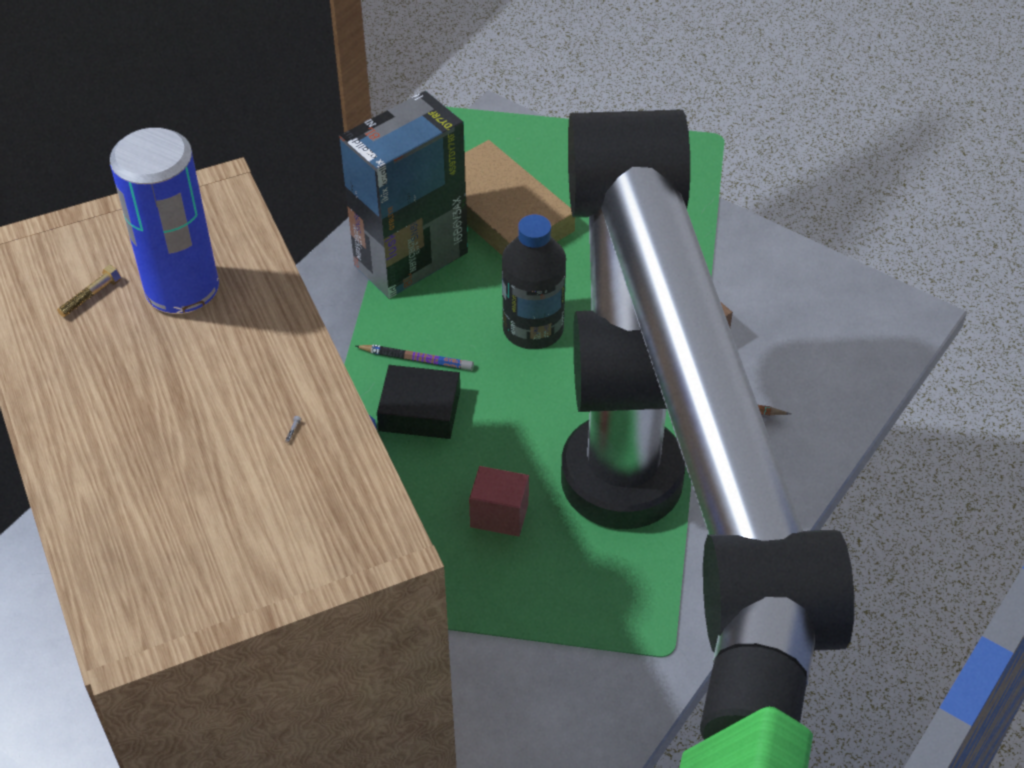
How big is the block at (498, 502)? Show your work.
Actual size: about 5.6 cm
Endpoints: (493, 531), (504, 470)
Apparent size = sqrt((504 - 493)^2 + (531 - 470)^2) = 62 px
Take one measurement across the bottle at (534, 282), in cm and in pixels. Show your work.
Actual size: about 5.9 cm
Endpoints: (502, 282), (565, 282)
Apparent size = 565 - 502 = 63 px
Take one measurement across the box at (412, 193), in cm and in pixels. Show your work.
Actual size: about 11.6 cm
Endpoints: (347, 201), (465, 188)
Apparent size = sqrt((465 - 347)^2 + (201 - 188)^2) = 119 px
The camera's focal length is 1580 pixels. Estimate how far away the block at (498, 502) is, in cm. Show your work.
Depth = focal length * actual size / apparent size = 1580 * 5.6 / 62 = 142.7 cm
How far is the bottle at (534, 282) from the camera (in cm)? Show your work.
Depth = focal length * actual size / apparent size = 1580 * 5.9 / 63 = 148.0 cm
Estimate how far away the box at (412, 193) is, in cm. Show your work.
Depth = focal length * actual size / apparent size = 1580 * 11.6 / 119 = 154.0 cm
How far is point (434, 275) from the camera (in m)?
1.609
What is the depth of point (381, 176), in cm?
146.3
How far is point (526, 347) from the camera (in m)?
1.544
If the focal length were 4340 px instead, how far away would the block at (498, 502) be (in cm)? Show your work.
Depth = focal length * actual size / apparent size = 4340 * 5.6 / 62 = 392.0 cm
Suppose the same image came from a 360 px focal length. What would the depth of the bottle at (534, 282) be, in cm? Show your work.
Depth = focal length * actual size / apparent size = 360 * 5.9 / 63 = 33.7 cm
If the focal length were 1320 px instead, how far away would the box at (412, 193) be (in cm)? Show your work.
Depth = focal length * actual size / apparent size = 1320 * 11.6 / 119 = 128.7 cm
